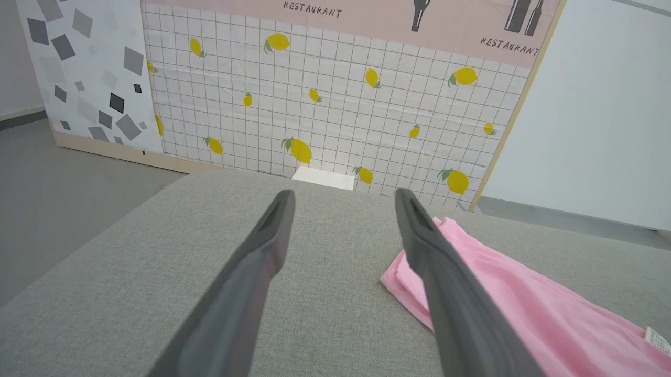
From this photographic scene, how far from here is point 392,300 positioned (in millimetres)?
251

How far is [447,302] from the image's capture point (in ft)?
0.206

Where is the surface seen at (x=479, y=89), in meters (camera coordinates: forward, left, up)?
(0.774, -0.446, 0.272)

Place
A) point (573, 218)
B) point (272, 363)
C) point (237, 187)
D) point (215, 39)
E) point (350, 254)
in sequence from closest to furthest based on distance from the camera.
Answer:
point (272, 363)
point (350, 254)
point (237, 187)
point (215, 39)
point (573, 218)

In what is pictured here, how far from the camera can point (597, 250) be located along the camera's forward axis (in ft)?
1.271

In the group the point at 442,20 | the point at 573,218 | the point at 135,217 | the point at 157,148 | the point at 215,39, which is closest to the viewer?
the point at 135,217

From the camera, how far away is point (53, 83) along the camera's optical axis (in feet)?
3.037

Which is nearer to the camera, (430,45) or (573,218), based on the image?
(430,45)

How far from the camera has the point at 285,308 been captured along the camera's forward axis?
232 mm

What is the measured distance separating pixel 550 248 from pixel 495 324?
1.416 feet

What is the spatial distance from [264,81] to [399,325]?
81.2 cm

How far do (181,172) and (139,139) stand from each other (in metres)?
0.199

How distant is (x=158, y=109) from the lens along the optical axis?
92.8 centimetres

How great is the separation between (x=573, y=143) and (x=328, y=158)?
3.108ft

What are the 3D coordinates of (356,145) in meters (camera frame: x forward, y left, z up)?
(0.904, -0.082, 0.118)

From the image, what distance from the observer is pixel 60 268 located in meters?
0.250

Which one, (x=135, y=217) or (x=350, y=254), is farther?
(x=135, y=217)

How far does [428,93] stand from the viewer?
2.617 feet

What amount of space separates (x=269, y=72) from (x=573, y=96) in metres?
1.065

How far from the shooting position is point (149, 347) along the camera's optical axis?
0.191m

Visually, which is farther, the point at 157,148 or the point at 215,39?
the point at 157,148

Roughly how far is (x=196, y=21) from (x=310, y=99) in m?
0.417

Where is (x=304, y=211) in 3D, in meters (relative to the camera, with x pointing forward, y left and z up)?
(0.367, 0.041, -0.048)
